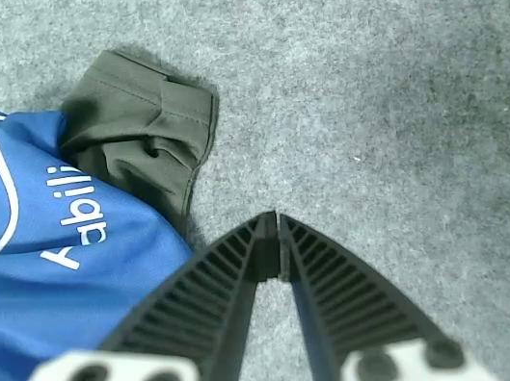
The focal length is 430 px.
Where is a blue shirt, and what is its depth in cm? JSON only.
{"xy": [73, 266], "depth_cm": 20.2}
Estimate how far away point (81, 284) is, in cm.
20.3
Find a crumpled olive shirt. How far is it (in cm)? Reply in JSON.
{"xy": [145, 132], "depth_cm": 22.2}
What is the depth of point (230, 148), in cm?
23.2
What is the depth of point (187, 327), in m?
0.086
